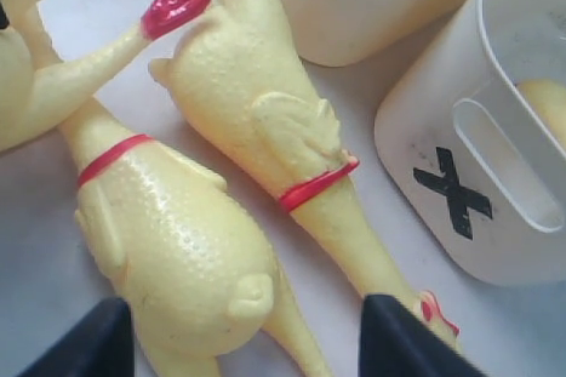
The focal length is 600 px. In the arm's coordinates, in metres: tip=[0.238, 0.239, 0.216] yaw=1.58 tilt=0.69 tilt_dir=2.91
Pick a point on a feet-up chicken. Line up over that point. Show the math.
Feet-up chicken: pixel (234, 76)
Spot straight below the gripper: (157, 359)
Gap right in the picture ≈ 0.029 m
Gap up in the picture ≈ 0.148 m
Picture right, in the arm's axes = (cos(yaw), sin(yaw)) = (cos(1.58), sin(1.58)) = (-0.009, 1.000)
Picture up, in the arm's axes = (-sin(yaw), cos(yaw)) = (-1.000, -0.009)
Move = gap right · picture right + gap up · picture up = 0.029 · (-0.009, 1.000) + 0.148 · (-1.000, -0.009) = (-0.148, 0.028) m
New position = tip + move = (0.238, 0.239) + (-0.148, 0.028) = (0.090, 0.267) m
Distance to move = √((-0.148)² + 0.028²) = 0.151 m
Lined up already (within 0.02 m)? 0.151 ≥ 0.02, so no
